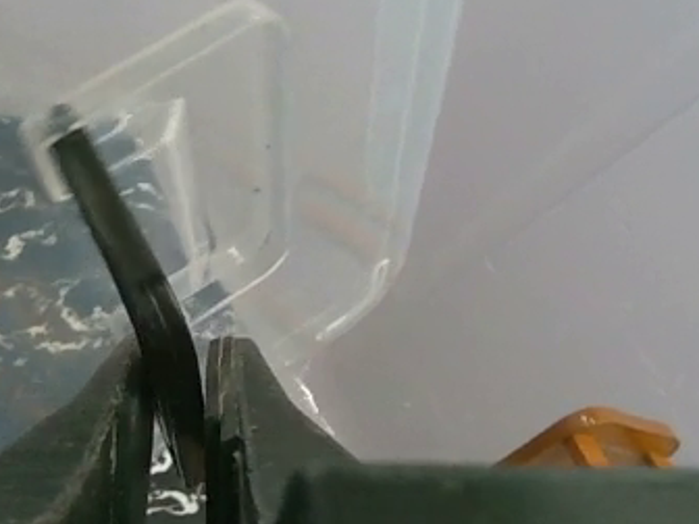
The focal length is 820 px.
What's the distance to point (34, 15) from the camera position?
approx. 29.8 inches

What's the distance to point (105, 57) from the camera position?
approx. 33.6 inches

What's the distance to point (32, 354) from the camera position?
approx. 24.3 inches

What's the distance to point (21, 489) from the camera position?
approx. 2.9 inches

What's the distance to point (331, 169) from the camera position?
approx. 31.8 inches

